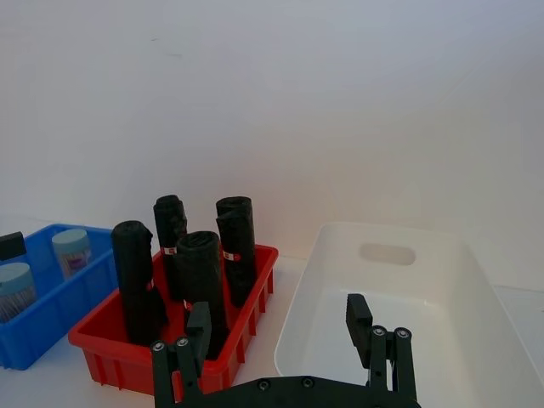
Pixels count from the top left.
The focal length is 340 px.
### Which one is more in the foreground, the white box at [424, 298] or the spot at [49, 61]? Answer in a sentence.
The white box at [424, 298] is closer.

### Tell me the distance from the viewpoint to the spot at [48, 20]. Answer in centimeters. Roughly is fine. Tell me briefly.
Roughly 58 cm from the viewpoint.

### What depth would a depth sensor at the camera report for the spot at [483, 129]? Answer in centimeters. Roughly is fine. Answer in a sentence.
It's roughly 45 cm from the lens.

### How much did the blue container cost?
Can't tell from the photo

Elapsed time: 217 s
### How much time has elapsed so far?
217 seconds have elapsed.

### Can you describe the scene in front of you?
Three plastic containers sit on a white surface against a plain pale wall. A blue one on the left holds small lidded jars, a red one beside it holds several upright black rolls, and a white one on the right looks empty. My dark gripper fingers reach in from the bottom of the view.

### For this image, determine the depth of the spot at [90, 141]. Answer in centimeters. Roughly is fine. Answer in a sentence.
I'd say 65 cm.

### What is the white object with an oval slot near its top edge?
An empty plastic bin

